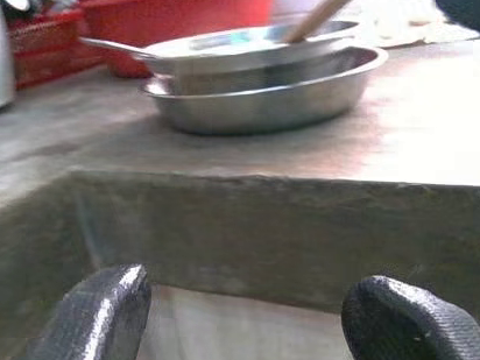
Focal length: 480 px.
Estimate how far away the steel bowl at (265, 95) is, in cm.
30.6
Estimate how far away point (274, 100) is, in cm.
27.2
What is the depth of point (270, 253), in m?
0.253
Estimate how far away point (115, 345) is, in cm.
7.4
